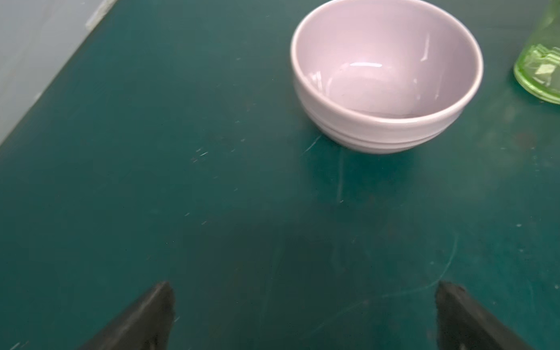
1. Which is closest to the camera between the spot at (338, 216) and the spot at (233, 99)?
spot at (338, 216)
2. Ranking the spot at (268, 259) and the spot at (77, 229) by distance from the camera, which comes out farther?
spot at (77, 229)
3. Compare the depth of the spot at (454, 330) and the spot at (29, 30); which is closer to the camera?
spot at (454, 330)
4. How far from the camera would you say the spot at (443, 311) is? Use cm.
8.8
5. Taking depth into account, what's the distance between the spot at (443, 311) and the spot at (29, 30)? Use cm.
40.4
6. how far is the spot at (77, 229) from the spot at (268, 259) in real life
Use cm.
12.5
